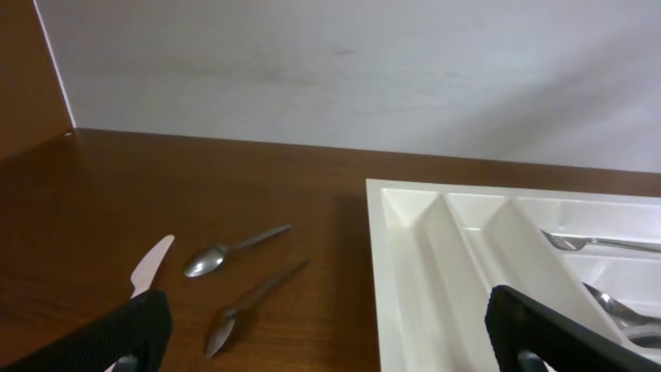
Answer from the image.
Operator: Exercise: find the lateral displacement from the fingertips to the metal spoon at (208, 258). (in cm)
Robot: 12.4 left
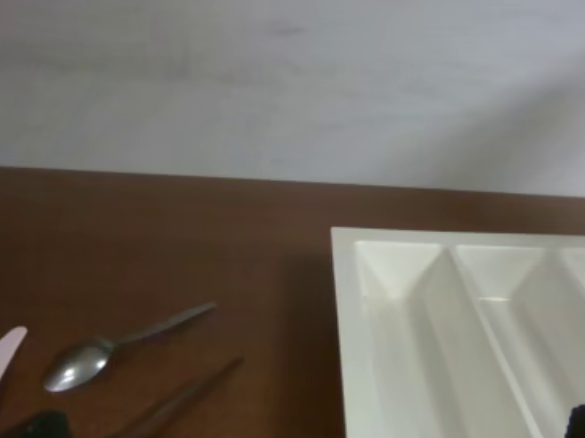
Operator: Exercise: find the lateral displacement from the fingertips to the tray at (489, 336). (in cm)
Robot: 10.4 right
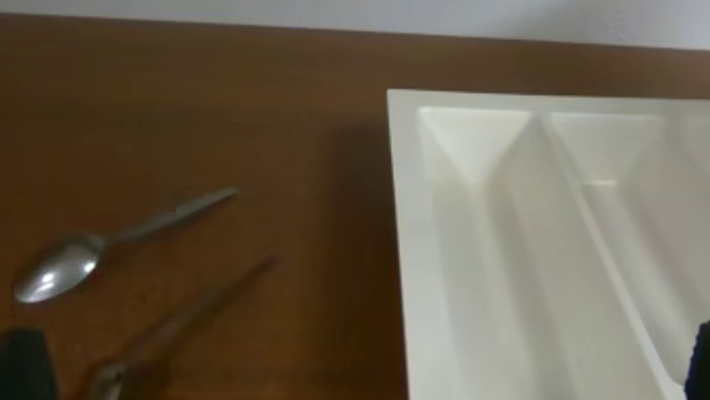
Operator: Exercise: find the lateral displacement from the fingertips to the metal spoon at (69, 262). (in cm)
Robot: 15.0 left
